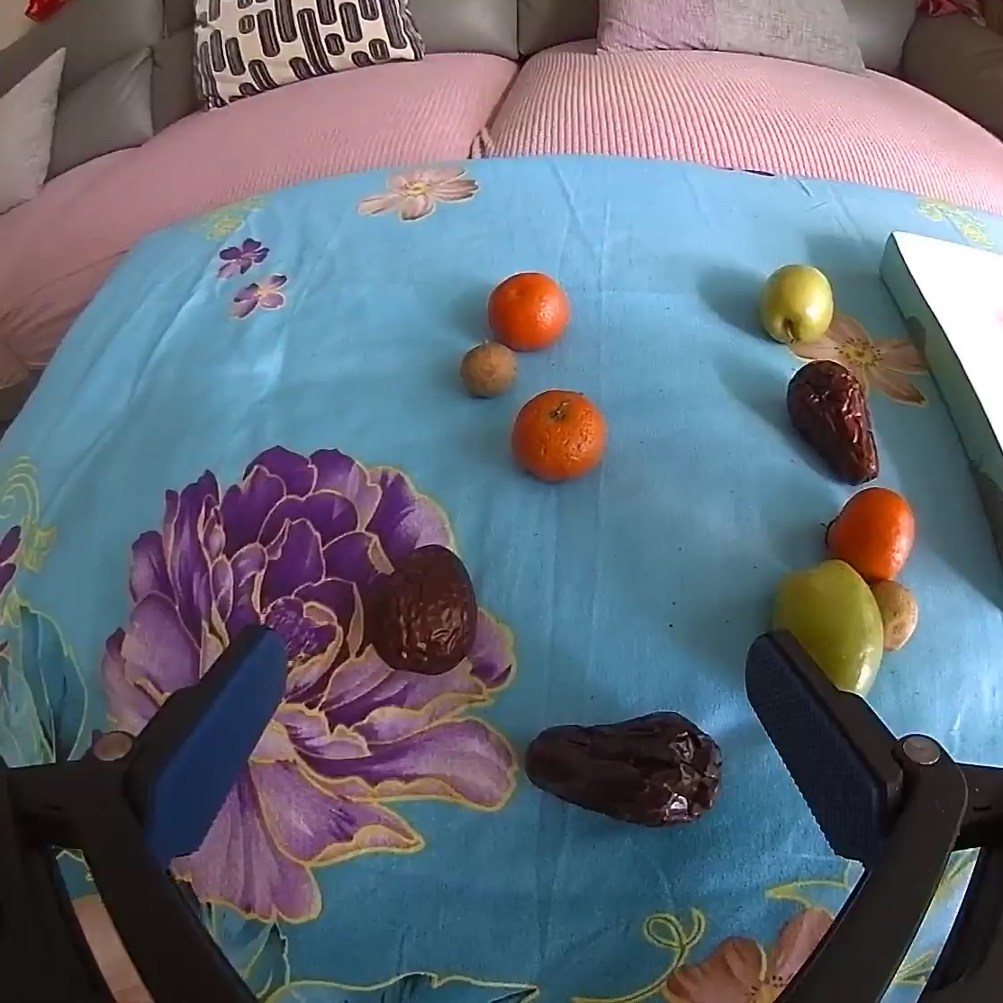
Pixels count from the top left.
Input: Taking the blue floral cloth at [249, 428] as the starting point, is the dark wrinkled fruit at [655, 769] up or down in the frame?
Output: down
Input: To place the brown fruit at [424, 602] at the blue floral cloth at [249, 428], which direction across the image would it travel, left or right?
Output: left
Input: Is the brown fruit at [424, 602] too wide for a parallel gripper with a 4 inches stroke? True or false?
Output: false
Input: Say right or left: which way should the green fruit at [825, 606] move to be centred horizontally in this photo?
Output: left
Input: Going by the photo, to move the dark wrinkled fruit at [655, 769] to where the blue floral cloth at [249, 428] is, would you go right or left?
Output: left
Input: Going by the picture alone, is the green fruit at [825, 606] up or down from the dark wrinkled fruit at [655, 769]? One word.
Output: up
